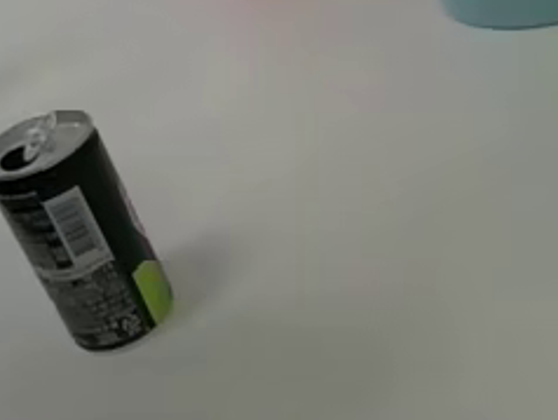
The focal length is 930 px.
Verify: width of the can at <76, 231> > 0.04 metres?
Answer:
yep
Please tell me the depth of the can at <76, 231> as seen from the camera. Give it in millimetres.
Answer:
392 millimetres
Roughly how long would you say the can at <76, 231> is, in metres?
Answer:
0.112 metres
